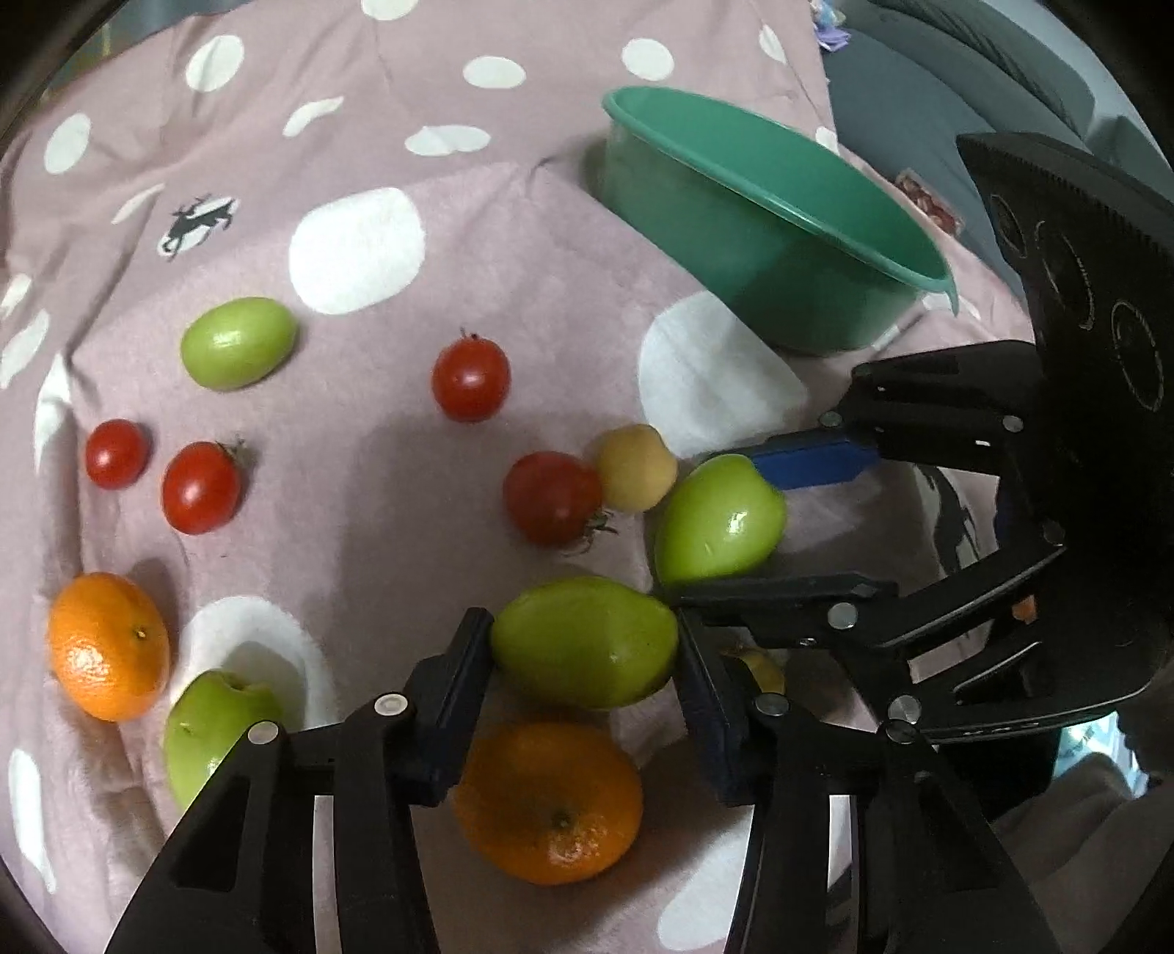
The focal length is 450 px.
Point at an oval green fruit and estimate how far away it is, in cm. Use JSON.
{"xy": [584, 643], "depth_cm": 9.4}
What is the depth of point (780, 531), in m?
0.127
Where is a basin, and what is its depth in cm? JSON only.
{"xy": [770, 232], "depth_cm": 13.1}
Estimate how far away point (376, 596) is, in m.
0.123
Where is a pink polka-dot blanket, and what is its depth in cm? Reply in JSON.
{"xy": [441, 243], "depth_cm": 18.5}
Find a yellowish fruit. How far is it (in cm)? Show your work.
Location: (635, 468)
Endpoints: (626, 425), (647, 510)
Apparent size = sqrt((647 - 626)**2 + (510 - 425)**2) = 88 px
Real size ~ 2.7 cm
Distance from the camera = focal length * real size / apparent size = 450 * 2.7 / 88 = 13.8 cm
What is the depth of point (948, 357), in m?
0.111
